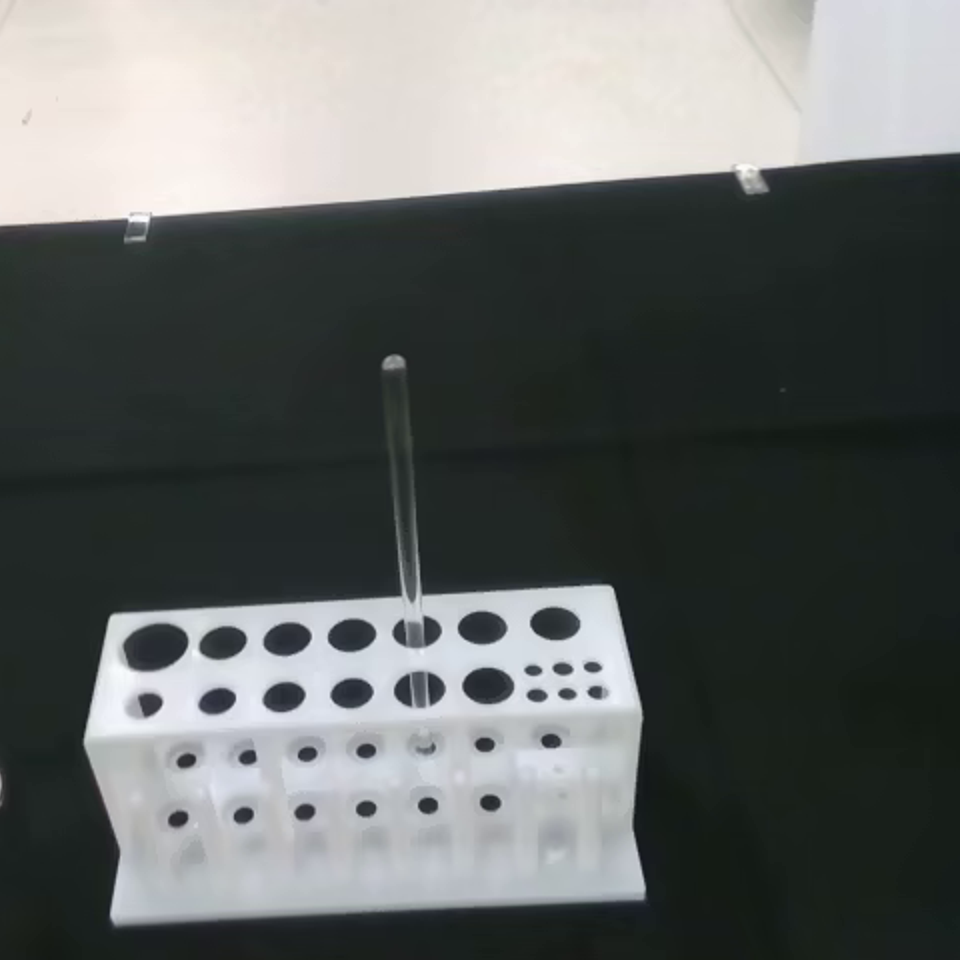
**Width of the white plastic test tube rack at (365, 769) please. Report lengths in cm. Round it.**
That'd be about 13 centimeters.

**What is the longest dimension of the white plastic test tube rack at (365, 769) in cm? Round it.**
It comes to about 23 centimeters.

